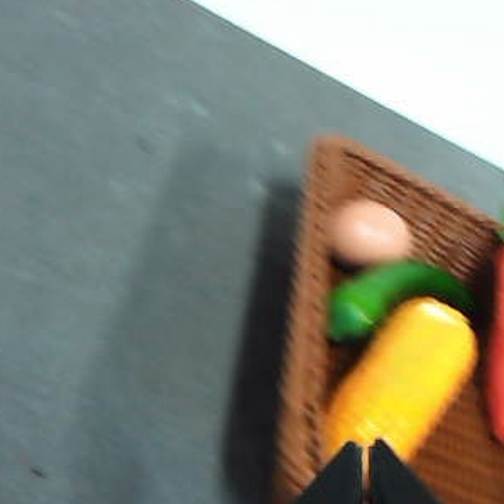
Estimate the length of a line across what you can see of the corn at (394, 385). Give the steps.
Physical size: about 4.5 cm
Edges: (360, 361), (440, 418)
Apparent size = sqrt((440 - 360)^2 + (418 - 361)^2) = 98 px
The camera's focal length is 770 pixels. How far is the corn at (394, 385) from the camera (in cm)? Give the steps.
Distance = focal length * physical size / apparent size = 770 * 4.5 / 98 = 35.4 cm
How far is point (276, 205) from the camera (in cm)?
51.0
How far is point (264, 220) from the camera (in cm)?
48.6
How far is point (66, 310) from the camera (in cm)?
33.8
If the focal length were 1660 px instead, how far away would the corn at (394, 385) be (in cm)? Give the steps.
Distance = focal length * physical size / apparent size = 1660 * 4.5 / 98 = 76.2 cm
